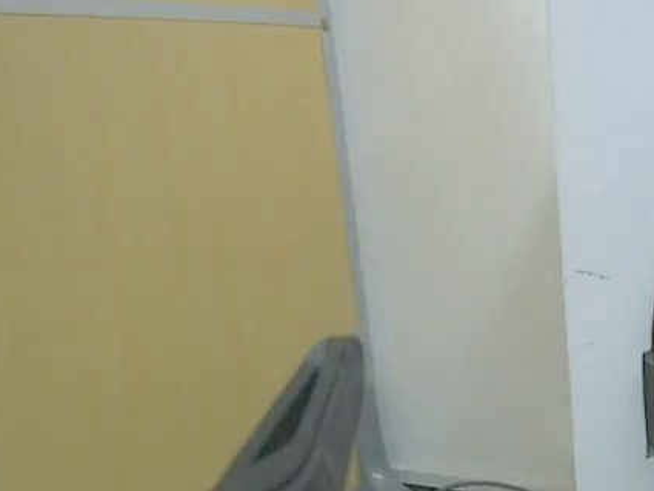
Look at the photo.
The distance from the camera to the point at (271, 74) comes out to 100.7 cm.
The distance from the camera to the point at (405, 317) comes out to 113.6 cm.
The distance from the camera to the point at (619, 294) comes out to 40.3 cm.
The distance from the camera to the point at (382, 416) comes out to 119.2 cm.
